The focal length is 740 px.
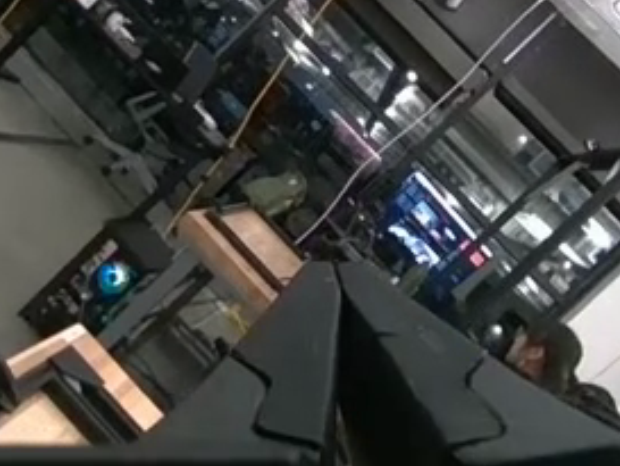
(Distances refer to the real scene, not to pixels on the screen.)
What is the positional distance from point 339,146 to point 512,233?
1.112 meters

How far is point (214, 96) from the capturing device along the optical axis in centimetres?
432.4

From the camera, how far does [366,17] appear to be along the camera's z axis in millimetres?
4220

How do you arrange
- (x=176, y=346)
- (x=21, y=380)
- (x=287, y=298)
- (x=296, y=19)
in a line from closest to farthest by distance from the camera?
(x=287, y=298)
(x=21, y=380)
(x=176, y=346)
(x=296, y=19)

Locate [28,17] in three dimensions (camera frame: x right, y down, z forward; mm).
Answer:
(-1788, -1365, 4468)

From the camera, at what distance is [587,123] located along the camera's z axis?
163.95 inches

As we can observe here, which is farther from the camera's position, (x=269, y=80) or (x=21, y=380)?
(x=269, y=80)

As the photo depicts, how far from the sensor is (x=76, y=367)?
869mm

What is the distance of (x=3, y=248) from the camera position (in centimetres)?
315.1

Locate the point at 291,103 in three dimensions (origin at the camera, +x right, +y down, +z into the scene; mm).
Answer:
(-113, -764, 4284)

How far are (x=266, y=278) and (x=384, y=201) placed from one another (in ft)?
6.262

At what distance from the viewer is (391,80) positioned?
4231mm

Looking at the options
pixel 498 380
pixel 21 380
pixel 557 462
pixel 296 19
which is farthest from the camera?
pixel 296 19

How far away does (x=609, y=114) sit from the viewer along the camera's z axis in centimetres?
415.3

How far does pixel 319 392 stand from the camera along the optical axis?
6.9cm

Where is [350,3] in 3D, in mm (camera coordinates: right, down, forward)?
(234, -1342, 4224)

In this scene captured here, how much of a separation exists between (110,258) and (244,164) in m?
1.536

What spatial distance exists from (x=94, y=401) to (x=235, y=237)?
149.1 cm

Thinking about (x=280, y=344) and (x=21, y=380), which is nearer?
(x=280, y=344)

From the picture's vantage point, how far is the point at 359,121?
4.251m

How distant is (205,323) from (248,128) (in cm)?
142.5

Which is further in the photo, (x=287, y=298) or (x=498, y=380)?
(x=287, y=298)

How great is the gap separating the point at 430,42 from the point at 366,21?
1.264 ft
